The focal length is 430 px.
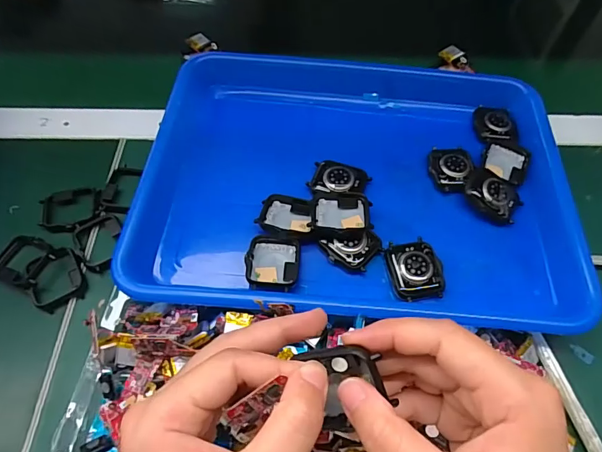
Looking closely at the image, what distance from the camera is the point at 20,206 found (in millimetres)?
365

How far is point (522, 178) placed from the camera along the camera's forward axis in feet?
1.164

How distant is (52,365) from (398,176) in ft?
0.959

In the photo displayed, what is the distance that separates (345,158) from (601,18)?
1.542 meters

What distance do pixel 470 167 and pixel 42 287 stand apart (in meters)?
0.348

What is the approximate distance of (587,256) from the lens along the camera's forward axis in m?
0.295

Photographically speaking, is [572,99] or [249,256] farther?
[572,99]

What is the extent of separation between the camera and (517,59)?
1.924 metres

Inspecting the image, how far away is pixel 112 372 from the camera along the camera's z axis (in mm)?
277

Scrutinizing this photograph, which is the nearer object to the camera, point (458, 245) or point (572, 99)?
point (458, 245)

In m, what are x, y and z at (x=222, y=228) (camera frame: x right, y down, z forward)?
(-0.061, 0.002, 0.338)

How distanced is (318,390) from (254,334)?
0.041 metres

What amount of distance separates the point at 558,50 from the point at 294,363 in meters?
1.852

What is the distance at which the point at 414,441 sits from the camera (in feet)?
0.535

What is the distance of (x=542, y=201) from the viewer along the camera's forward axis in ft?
1.088

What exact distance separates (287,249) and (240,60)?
7.61 inches

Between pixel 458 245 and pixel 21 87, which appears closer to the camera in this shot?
pixel 458 245

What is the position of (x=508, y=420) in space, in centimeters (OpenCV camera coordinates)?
(7.7, 7.1, 15.7)

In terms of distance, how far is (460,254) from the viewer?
0.320 metres

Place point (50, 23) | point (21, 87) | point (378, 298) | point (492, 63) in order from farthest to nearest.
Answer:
point (492, 63)
point (50, 23)
point (21, 87)
point (378, 298)

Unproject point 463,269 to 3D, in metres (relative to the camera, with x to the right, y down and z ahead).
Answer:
(0.119, 0.032, 0.312)

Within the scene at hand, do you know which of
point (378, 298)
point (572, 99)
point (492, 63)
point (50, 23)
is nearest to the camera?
point (378, 298)

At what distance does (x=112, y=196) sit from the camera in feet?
1.185
